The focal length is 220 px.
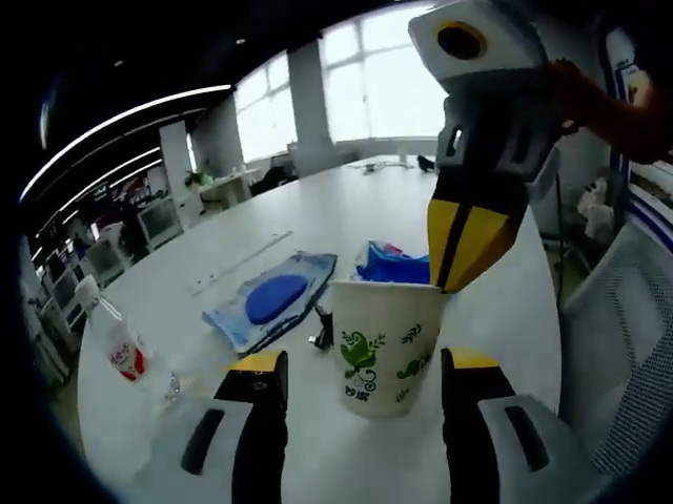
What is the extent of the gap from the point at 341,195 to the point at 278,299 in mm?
559

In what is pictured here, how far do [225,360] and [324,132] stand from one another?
10.106ft

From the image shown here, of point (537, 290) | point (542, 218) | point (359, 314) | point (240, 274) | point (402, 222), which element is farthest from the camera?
point (542, 218)

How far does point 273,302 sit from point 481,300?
0.289m

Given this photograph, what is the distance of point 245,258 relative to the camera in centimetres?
45.6

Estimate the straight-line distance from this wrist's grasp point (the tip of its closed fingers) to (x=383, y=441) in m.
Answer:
0.109

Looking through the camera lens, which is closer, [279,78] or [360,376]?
[360,376]

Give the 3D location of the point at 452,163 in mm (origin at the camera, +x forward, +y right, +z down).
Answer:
(113, 55, -54)

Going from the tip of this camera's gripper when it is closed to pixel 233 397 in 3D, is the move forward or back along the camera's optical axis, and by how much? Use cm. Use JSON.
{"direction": "back", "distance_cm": 5.9}

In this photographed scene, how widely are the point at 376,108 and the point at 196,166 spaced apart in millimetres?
5302

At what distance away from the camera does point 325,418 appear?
0.542ft

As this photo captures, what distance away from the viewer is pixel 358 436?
0.147 m

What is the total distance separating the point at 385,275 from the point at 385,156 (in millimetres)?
1694

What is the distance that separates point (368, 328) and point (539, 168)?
119 millimetres

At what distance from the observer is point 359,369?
0.112 metres

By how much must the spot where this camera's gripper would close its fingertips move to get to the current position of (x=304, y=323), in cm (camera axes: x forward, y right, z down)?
(15.1, -6.7, 3.6)

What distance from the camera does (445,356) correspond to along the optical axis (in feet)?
0.344

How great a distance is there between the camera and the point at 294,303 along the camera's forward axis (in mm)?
304

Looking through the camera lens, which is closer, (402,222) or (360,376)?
(360,376)

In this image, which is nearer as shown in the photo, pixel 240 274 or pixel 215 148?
pixel 240 274

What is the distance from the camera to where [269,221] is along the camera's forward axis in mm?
651

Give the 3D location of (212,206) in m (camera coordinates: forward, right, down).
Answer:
(3.985, -3.117, -1.099)

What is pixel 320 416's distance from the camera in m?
0.167

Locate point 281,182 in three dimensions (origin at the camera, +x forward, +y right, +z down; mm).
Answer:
(2435, -907, -892)

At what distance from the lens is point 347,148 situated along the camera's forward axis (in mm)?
2626

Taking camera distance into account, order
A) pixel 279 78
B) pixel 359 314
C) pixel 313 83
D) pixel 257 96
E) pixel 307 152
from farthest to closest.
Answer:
pixel 257 96
pixel 279 78
pixel 313 83
pixel 307 152
pixel 359 314

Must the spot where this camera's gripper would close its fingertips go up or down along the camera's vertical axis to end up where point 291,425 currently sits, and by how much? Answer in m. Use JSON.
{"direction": "down", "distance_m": 0.107}
